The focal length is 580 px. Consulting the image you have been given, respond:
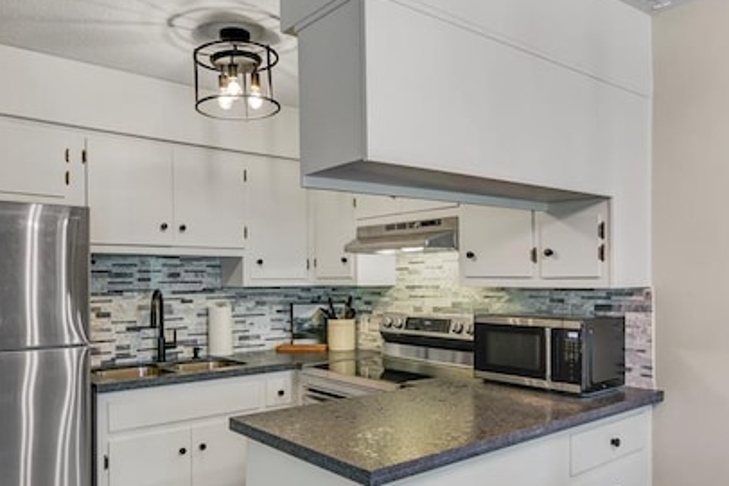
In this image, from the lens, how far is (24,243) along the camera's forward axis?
232cm

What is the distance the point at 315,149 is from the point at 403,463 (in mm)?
918

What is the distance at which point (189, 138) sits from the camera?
322cm

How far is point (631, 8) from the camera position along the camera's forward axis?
2.40 meters

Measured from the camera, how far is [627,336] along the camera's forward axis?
8.24 feet

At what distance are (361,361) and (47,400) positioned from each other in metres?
1.68

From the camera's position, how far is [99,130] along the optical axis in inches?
115

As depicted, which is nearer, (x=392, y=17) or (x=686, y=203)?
(x=392, y=17)

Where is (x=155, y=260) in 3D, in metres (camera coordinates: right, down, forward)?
(-1.21, 0.11, 3.36)

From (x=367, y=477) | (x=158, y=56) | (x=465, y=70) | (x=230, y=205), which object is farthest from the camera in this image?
(x=230, y=205)

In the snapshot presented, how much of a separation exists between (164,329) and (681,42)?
2922 mm

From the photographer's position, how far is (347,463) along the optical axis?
57.4 inches

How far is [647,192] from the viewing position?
2464mm

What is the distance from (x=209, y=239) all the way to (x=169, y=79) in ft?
2.83

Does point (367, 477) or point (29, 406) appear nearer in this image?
point (367, 477)

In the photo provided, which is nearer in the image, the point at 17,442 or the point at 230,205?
the point at 17,442

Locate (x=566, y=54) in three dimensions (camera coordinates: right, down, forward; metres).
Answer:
(0.71, -0.66, 2.11)

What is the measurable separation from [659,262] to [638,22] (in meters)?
0.98

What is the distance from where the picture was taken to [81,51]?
2.76m

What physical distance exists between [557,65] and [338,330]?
7.39 feet

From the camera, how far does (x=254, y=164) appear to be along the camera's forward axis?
11.5 feet

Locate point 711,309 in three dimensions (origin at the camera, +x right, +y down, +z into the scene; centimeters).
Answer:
(135, 26, 225)

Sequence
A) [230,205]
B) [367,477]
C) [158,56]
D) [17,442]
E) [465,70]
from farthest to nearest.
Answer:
[230,205]
[158,56]
[17,442]
[465,70]
[367,477]
